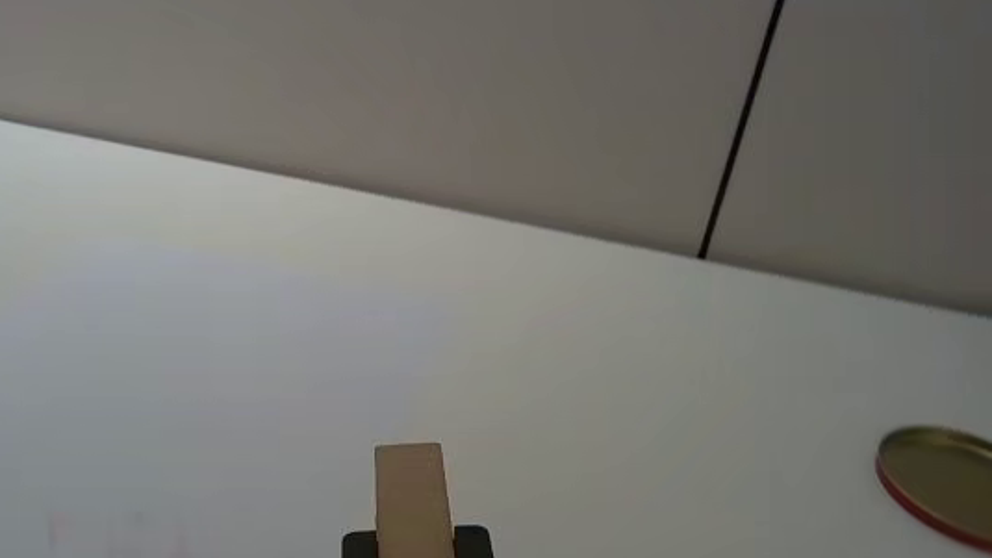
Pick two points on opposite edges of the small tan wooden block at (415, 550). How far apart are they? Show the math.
Real span ≈ 1.7 cm
Opposite edges: (379, 552), (454, 548)
Apparent span = √((454 − 379)² + (552 − 548)²) = 75 px
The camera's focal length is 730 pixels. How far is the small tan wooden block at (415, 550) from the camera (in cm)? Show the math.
Distance from the camera = focal length × real span / apparent span = 730 × 1.7 / 75 = 16.5 cm
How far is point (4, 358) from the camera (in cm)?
32.2
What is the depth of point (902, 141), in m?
0.398
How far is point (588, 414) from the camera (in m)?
0.314
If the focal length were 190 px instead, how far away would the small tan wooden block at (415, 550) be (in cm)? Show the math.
Distance from the camera = focal length × real span / apparent span = 190 × 1.7 / 75 = 4.3 cm
